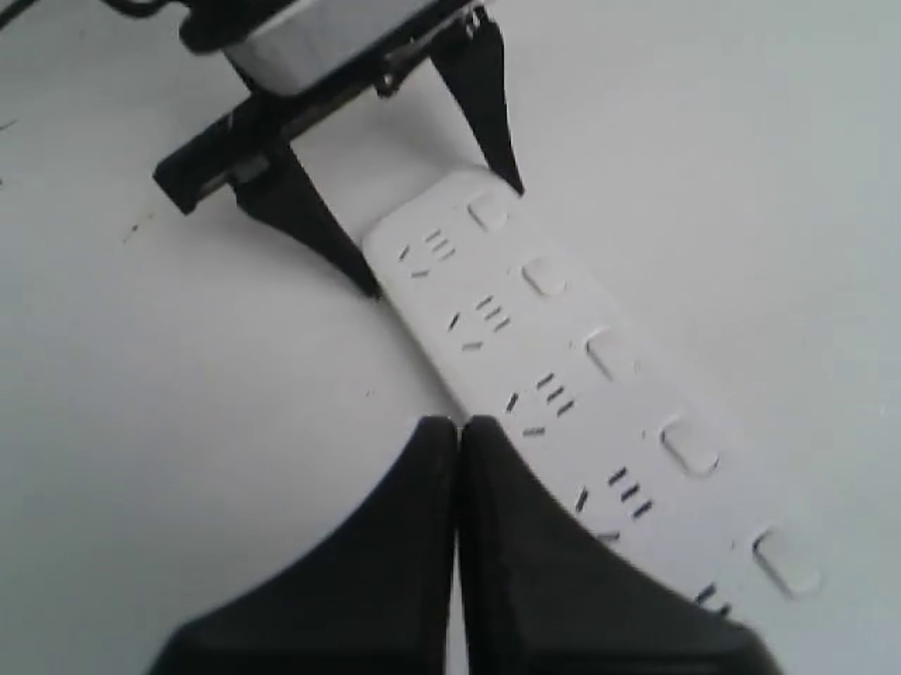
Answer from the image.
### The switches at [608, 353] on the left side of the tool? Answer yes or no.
No

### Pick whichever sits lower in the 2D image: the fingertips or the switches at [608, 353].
The fingertips

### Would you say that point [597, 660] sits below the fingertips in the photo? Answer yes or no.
Yes

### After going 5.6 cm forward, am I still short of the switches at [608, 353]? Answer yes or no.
Yes

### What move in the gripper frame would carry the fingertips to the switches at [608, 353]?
Right by 5.9 cm, down by 3.0 cm and forward by 13.2 cm

